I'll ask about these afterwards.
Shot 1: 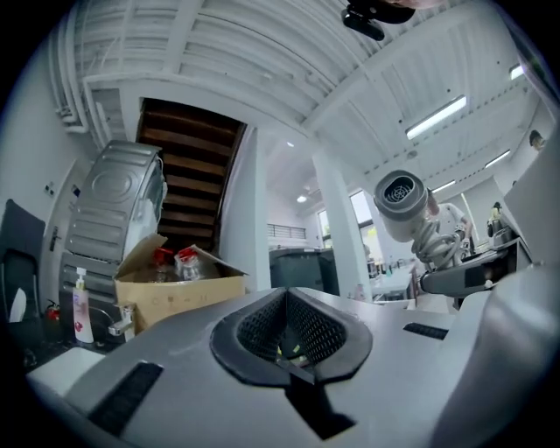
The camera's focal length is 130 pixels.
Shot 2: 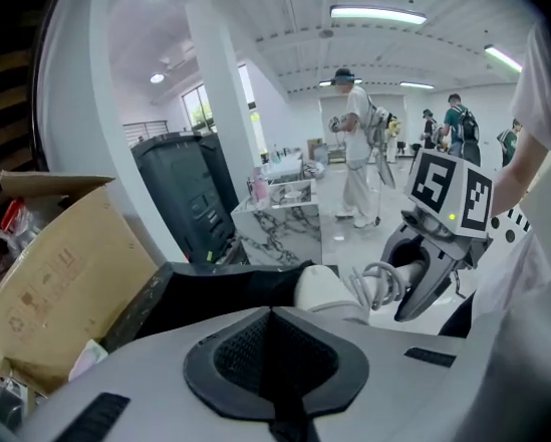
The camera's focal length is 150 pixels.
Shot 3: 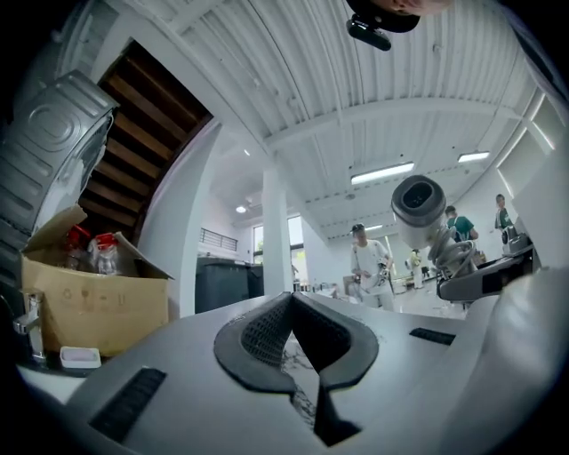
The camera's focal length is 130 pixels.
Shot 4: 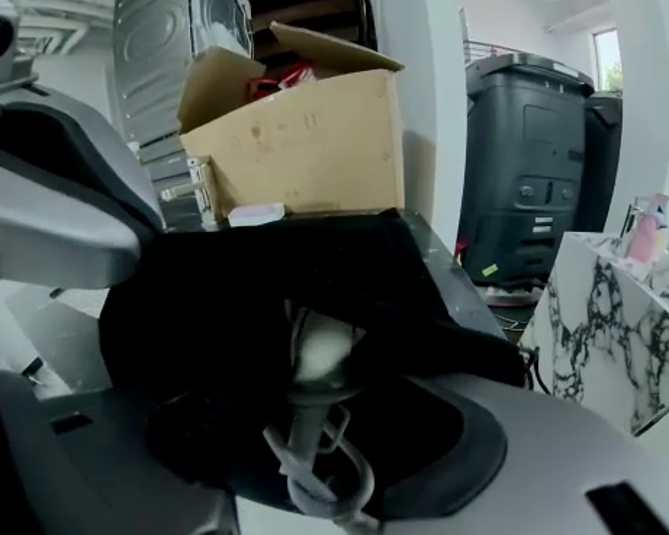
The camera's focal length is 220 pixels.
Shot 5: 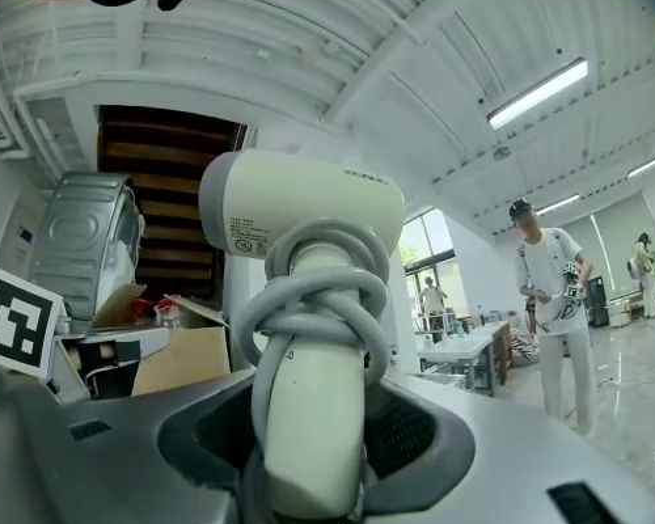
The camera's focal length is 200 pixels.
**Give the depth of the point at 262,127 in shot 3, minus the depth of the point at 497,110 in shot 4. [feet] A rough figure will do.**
3 ft

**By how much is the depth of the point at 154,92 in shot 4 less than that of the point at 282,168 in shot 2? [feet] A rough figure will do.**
4 ft

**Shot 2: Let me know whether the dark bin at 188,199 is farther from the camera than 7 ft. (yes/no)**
no

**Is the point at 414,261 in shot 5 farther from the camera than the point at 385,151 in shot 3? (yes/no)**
yes

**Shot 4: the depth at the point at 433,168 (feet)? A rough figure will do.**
2 ft

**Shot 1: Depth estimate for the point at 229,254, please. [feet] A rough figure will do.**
5 ft

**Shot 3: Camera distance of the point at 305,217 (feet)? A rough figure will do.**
11 ft

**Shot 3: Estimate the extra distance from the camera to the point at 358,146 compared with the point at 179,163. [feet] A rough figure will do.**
1 ft

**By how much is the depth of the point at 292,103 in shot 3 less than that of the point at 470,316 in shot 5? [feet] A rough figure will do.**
11 ft

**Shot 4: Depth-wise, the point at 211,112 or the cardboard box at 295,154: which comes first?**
the cardboard box at 295,154

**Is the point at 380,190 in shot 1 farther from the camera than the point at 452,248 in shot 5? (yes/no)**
no

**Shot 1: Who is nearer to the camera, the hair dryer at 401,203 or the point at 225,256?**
the hair dryer at 401,203

